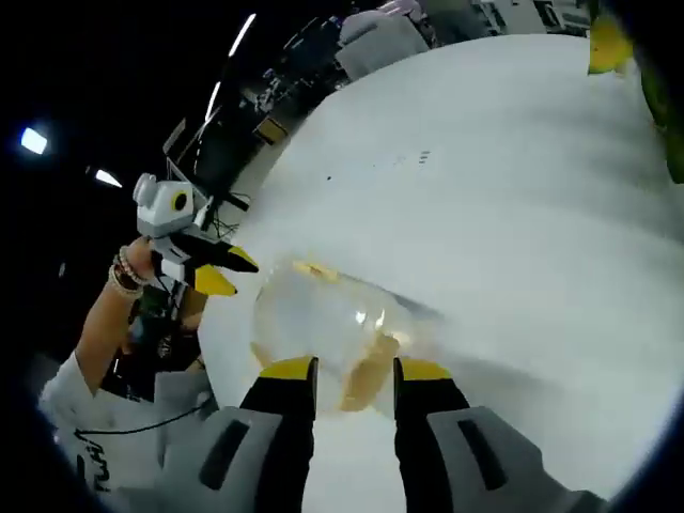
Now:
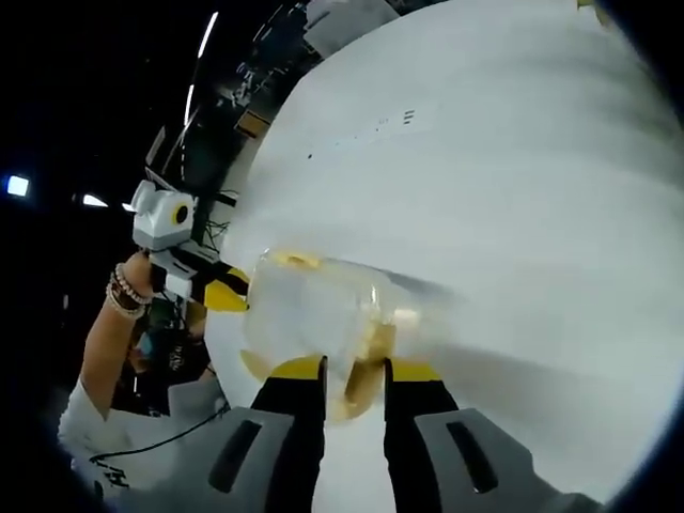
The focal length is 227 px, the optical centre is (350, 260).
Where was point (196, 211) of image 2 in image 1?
[209, 209]
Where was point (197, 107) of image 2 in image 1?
[219, 105]
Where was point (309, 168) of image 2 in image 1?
[324, 187]
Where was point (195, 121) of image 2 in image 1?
[215, 118]
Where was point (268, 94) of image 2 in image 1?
[291, 104]
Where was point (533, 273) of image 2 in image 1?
[513, 303]
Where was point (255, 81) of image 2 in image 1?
[280, 89]
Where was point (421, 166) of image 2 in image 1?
[428, 201]
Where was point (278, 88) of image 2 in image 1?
[301, 99]
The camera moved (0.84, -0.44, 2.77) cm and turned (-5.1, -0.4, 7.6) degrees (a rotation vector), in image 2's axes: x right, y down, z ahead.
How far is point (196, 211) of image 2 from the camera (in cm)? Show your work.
In image 1: (209, 209)
Lens distortion: too large to triangulate
Estimated depth ≈ 63.8 cm
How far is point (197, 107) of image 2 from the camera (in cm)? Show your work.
In image 1: (219, 105)
Lens distortion: too large to triangulate
Estimated depth ≈ 377.5 cm
